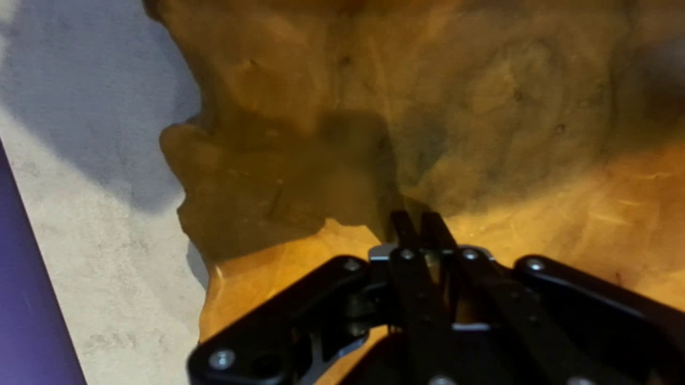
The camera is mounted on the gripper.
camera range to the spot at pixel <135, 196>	18 centimeters.
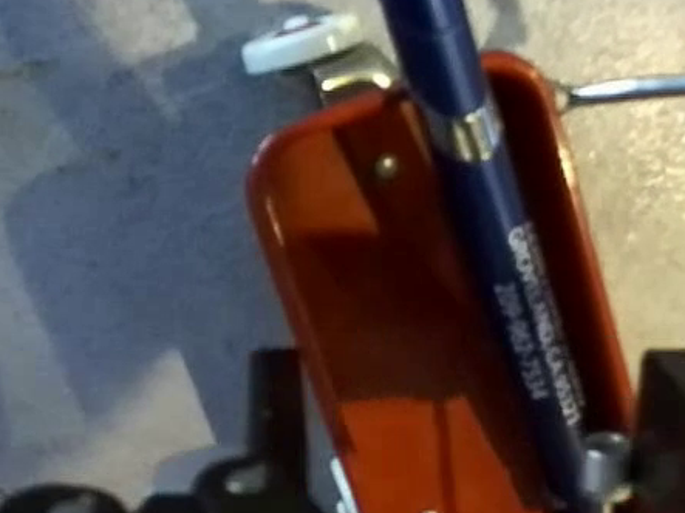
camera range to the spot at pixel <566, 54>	21 centimeters.
